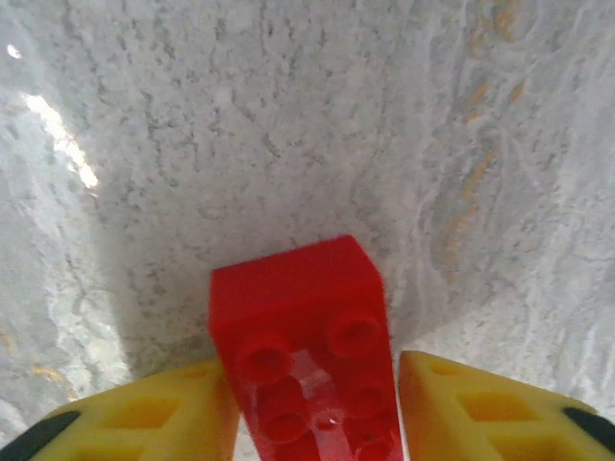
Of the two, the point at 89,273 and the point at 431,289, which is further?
the point at 431,289

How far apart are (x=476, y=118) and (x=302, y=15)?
0.041 meters

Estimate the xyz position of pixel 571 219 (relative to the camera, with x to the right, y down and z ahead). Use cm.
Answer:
(6.6, -0.3, 9.5)

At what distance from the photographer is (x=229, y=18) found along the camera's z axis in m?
0.062

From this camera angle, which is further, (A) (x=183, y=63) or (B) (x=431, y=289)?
(B) (x=431, y=289)

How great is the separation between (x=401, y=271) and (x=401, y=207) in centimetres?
1.6

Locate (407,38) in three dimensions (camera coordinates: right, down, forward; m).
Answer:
(0.018, -0.036, 0.069)

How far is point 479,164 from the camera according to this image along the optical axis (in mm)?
83

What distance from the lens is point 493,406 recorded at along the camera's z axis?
0.070 meters

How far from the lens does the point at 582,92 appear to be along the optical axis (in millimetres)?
81

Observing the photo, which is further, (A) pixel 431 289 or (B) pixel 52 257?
(A) pixel 431 289

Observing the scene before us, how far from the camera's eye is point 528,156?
3.34 inches

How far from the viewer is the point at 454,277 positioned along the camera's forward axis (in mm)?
94

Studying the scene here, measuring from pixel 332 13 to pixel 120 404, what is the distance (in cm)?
7.8

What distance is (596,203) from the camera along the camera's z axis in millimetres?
95

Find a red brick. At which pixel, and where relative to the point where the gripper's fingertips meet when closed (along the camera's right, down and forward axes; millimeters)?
[298,288], offset (-4, -24, -24)

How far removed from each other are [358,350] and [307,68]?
2.05 inches

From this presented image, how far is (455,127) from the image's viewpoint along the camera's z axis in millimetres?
78
